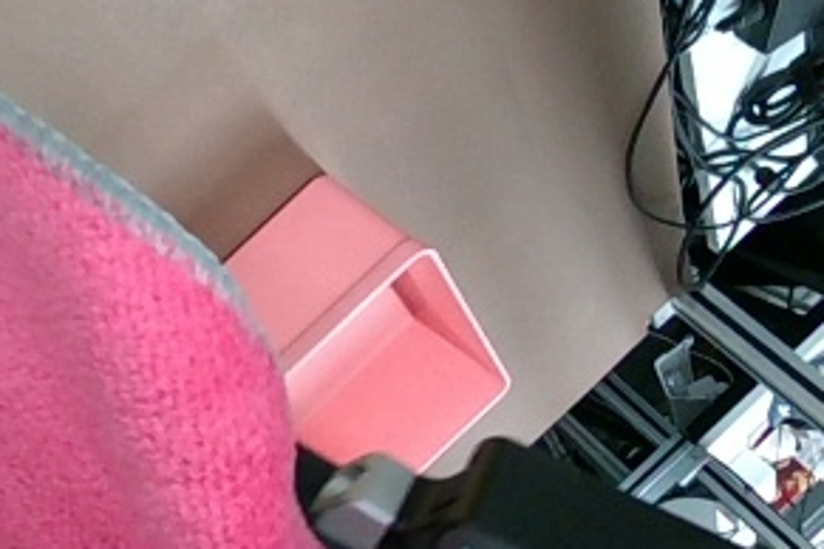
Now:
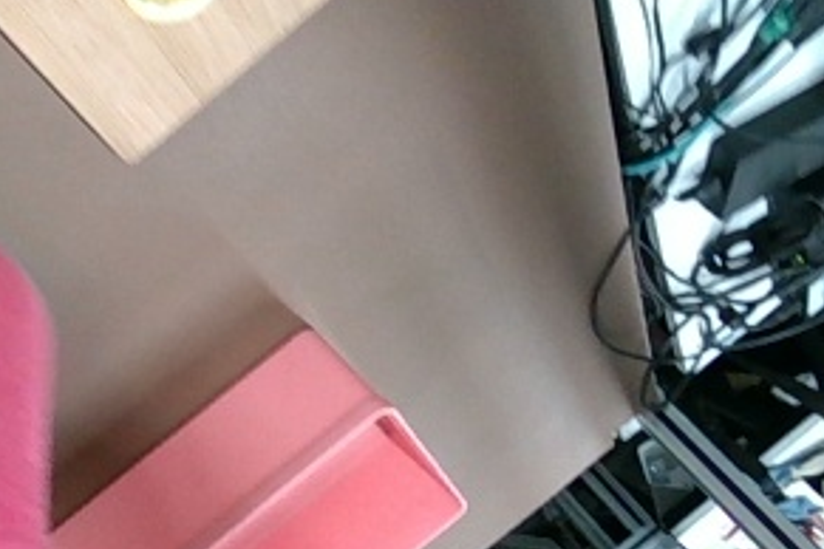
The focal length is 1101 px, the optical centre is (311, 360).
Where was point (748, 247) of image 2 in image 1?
[791, 90]
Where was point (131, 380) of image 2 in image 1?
hidden
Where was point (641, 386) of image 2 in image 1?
[676, 262]
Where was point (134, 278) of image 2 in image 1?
[120, 97]
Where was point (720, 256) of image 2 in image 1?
[759, 104]
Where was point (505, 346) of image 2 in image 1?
[537, 208]
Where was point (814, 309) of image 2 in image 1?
out of view
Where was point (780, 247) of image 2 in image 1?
out of view
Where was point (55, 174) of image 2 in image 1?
out of view
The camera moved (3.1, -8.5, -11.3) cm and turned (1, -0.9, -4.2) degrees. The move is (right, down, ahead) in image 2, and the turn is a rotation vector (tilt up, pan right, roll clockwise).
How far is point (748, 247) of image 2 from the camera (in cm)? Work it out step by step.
Same point in image 1: (791, 90)
Lens distortion: small
With the camera's turn undone = (791, 90) rotated by (-1, 0.9, 4.2) degrees = (828, 145)
Shift in y = 145 - 247 = -102 px
Pixels from centre = 145 - 360 = -215 px
Depth = (focal length · move down - pixels from centre · move ahead) / shift = (1101 · (-8.5) - (-215) · (-11.3)) / (-102) = (-9358.5 - 2429.5) / (-102) = -11788 / (-102) = 115.6 cm
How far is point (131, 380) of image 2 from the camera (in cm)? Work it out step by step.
Same point in image 1: hidden, so can't triangulate
Depth ≈ 77.5 cm
